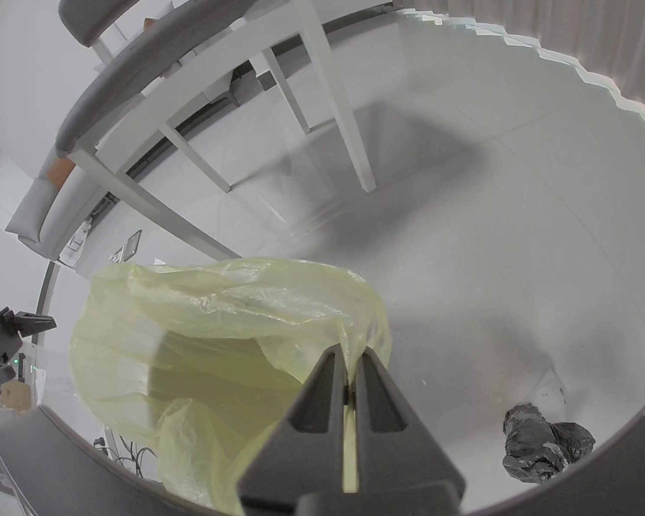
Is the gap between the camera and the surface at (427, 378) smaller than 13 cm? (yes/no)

No.

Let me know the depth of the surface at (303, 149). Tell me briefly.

From the lens, the surface at (303, 149) is about 65 cm away.

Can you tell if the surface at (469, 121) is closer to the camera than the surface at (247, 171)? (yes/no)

Yes.

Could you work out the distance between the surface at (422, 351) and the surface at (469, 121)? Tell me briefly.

Measured point to point, the surface at (422, 351) and the surface at (469, 121) are 58 cm apart.

